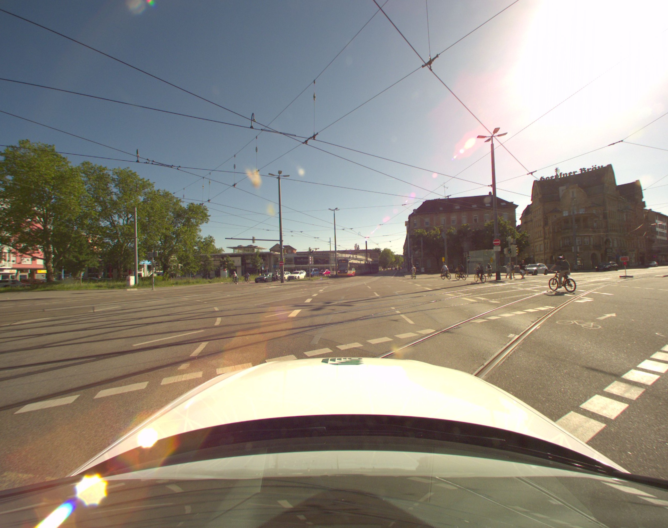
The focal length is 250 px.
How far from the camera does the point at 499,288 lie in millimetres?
15029

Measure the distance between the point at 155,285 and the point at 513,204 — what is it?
243ft

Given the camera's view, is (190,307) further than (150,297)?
No

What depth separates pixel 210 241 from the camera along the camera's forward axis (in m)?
54.8

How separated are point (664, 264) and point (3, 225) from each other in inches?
6069

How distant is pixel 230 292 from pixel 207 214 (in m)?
43.4

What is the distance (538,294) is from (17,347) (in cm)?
1739

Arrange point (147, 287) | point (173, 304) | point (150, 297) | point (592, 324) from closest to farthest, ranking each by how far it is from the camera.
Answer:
point (592, 324) < point (173, 304) < point (150, 297) < point (147, 287)

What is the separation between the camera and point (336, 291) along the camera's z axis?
16.1 metres

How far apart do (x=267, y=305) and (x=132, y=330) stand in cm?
495

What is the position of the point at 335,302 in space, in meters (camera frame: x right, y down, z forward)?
(-0.13, 1.74, 11.06)

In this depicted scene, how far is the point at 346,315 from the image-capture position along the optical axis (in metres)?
7.87

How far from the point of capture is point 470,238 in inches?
2296

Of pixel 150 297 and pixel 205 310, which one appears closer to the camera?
pixel 205 310

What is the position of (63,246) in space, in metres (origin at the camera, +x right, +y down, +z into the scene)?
(-44.37, -2.52, 40.31)

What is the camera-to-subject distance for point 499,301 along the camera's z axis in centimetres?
980

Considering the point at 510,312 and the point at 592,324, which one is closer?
the point at 592,324

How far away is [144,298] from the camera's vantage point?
52.4ft

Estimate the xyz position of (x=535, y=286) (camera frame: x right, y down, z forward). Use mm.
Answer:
(12686, 1510, 16132)

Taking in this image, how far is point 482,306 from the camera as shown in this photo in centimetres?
879

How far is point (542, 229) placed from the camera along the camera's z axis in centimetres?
7409

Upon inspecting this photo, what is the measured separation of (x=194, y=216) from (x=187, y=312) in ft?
165

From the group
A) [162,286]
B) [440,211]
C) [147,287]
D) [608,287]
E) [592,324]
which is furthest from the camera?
[440,211]
